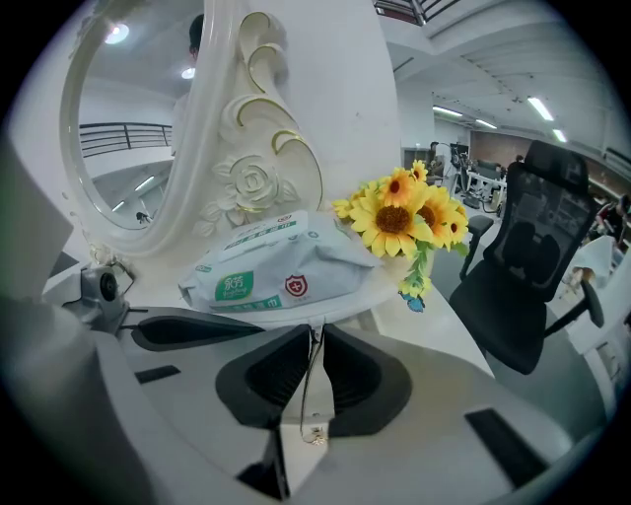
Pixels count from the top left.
> What's the distance to the spot at pixel <442, 194> from the camera position?
About 14.3 centimetres
> What's the distance to the wipes pack at <280, 261> from the camera position?
About 11.1 centimetres
> What's the distance to the spot at pixel <314, 262> from the camera position?
About 11.2 centimetres
